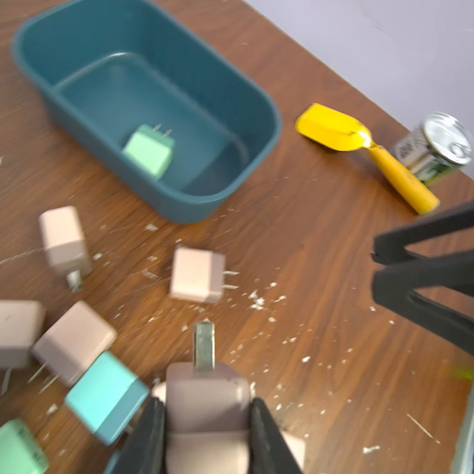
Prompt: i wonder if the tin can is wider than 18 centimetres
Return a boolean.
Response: false

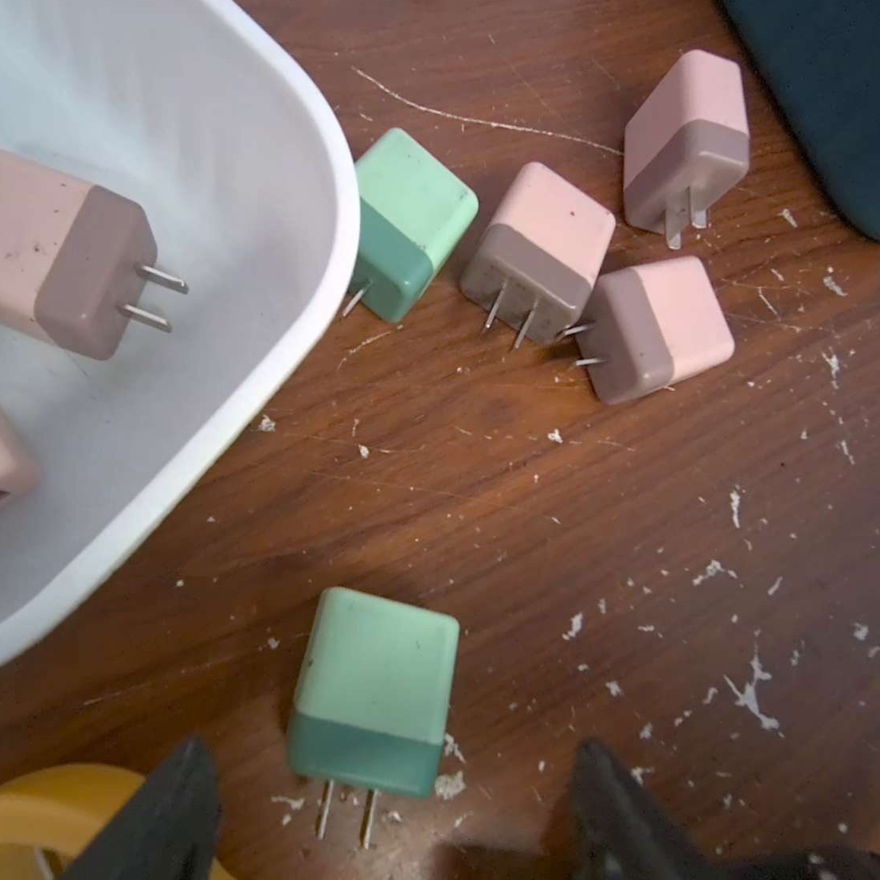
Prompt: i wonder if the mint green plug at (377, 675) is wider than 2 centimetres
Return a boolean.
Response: true

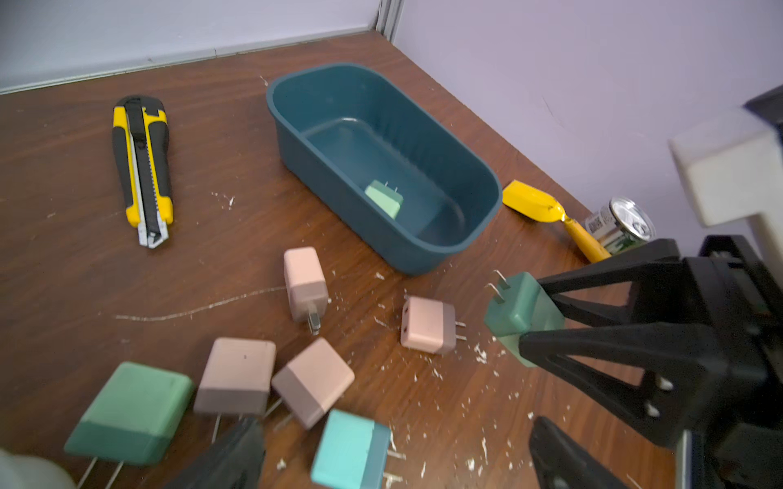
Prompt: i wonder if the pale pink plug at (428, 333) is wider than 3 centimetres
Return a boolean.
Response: true

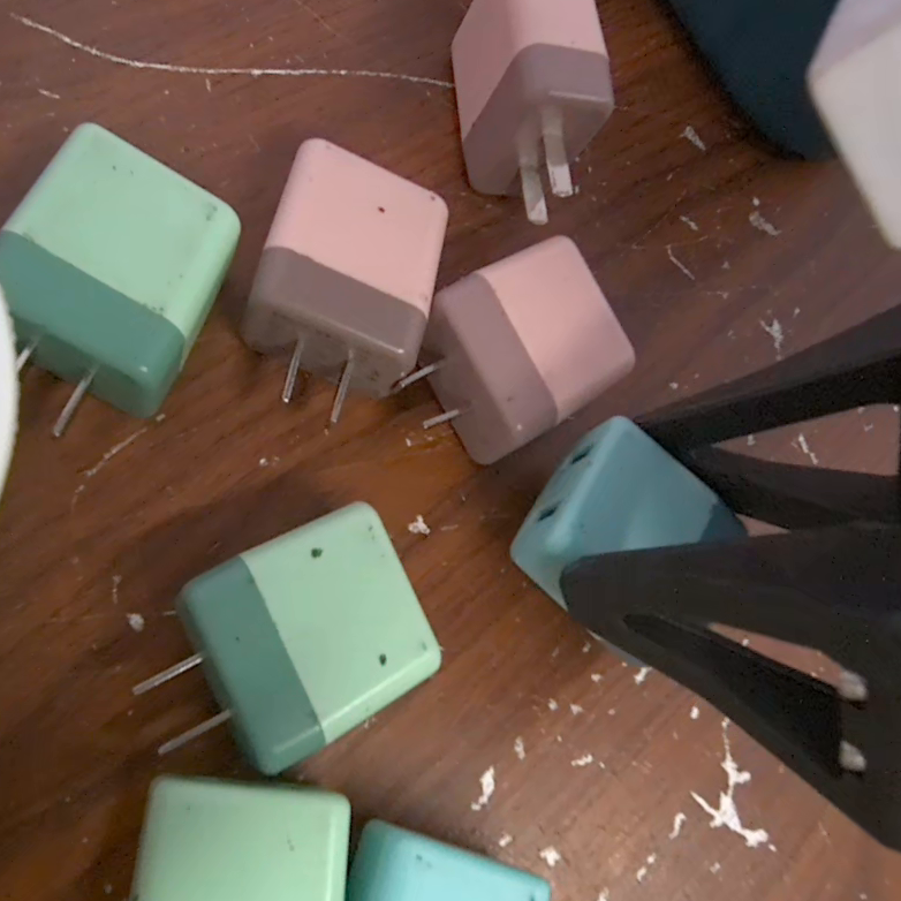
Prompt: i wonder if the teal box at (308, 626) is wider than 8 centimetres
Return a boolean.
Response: false

